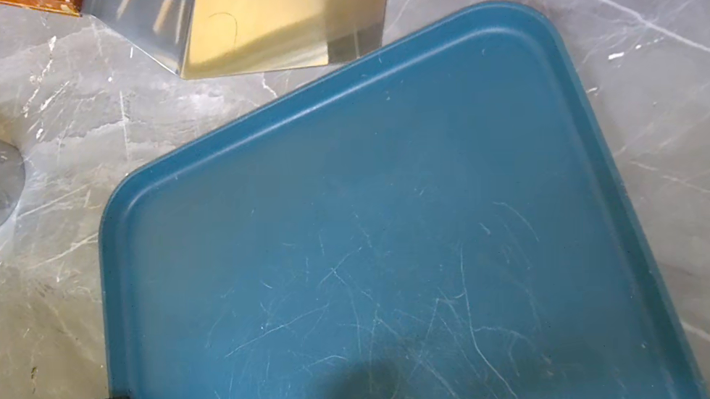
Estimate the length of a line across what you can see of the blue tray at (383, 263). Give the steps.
Real span ≈ 27.0 cm
Edges: (124, 392), (687, 346)
Apparent span = √((687 - 124)² + (392 - 346)²) = 565 px
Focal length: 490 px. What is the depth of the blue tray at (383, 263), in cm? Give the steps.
Distance = focal length · real span / apparent span = 490 · 27.0 / 565 = 23.4 cm
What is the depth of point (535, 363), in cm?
20.4
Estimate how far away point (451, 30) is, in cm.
24.4
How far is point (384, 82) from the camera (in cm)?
25.6
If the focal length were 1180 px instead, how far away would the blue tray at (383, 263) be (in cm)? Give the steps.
Distance = focal length · real span / apparent span = 1180 · 27.0 / 565 = 56.4 cm
